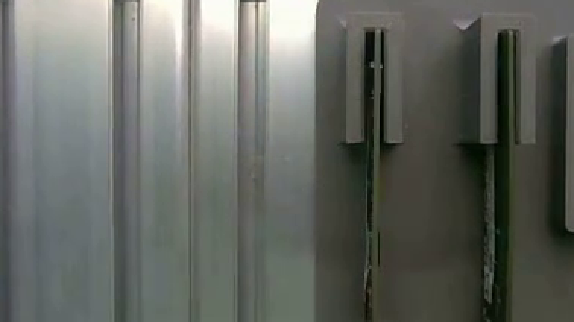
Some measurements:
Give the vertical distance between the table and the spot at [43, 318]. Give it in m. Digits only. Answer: 0.000
